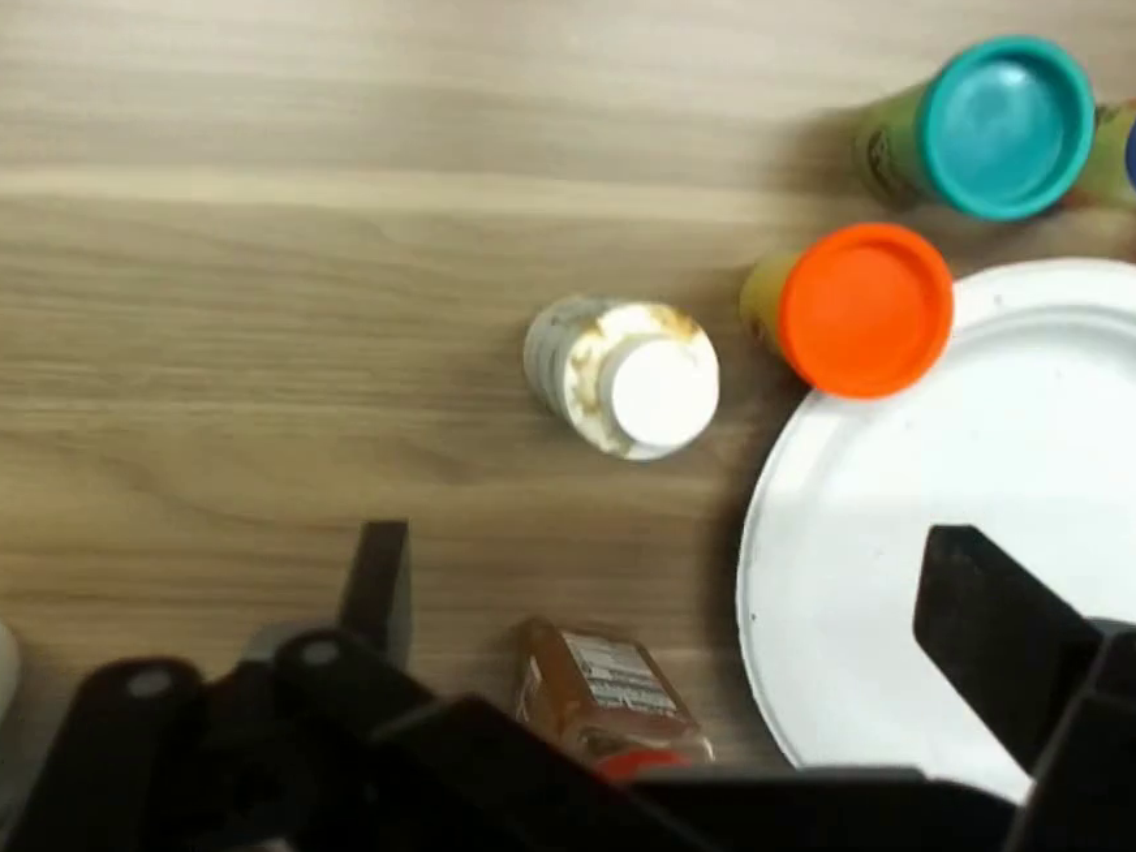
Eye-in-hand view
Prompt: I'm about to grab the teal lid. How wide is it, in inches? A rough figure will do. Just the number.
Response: 2

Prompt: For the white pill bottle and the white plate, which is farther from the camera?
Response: white plate

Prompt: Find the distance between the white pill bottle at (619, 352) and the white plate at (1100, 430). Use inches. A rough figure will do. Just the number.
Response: 9

